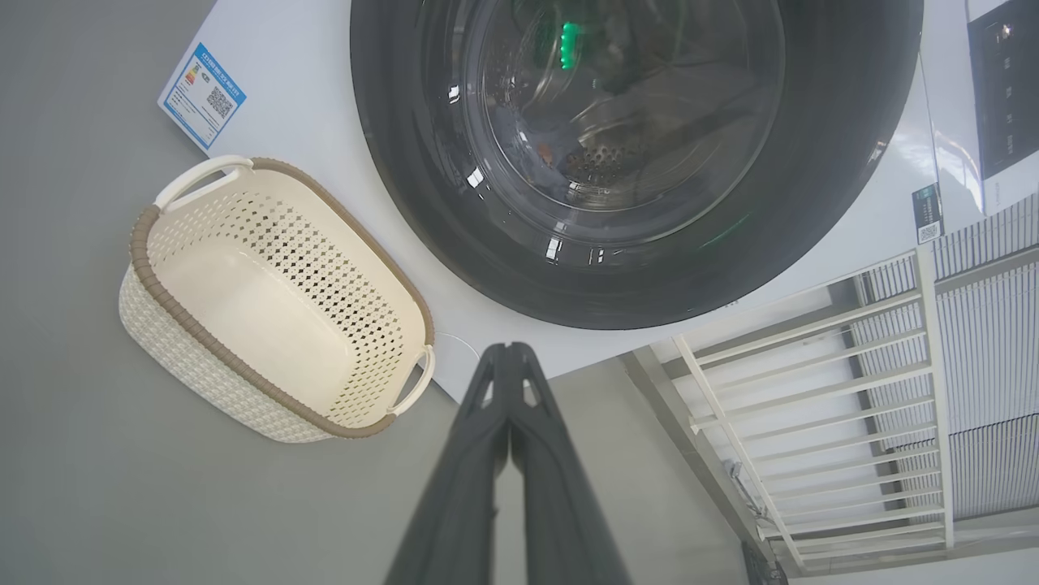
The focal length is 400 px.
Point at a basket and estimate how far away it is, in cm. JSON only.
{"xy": [272, 307], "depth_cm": 47.8}
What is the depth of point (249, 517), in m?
0.36
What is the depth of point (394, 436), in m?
0.54
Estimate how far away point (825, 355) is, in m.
1.32
